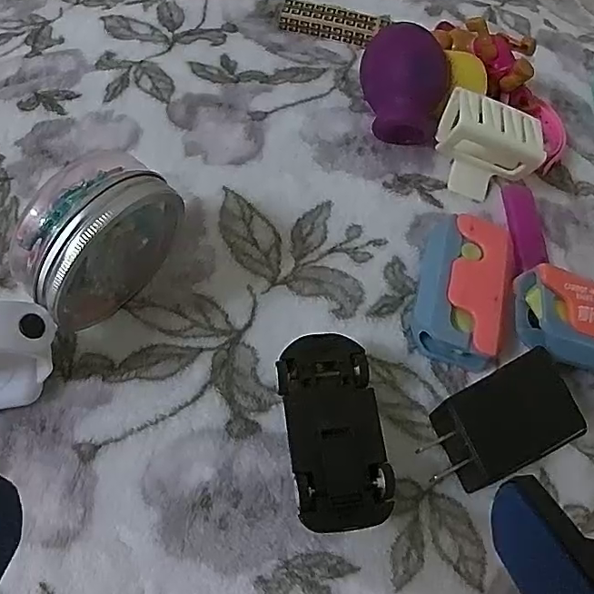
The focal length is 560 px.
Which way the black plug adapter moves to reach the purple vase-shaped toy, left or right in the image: left.
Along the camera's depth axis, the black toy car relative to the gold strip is closer.
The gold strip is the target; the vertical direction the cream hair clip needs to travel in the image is up.
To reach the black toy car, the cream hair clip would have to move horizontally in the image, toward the left.
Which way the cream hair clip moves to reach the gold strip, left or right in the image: left.
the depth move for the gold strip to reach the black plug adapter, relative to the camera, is closer
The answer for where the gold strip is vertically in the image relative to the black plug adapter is up.
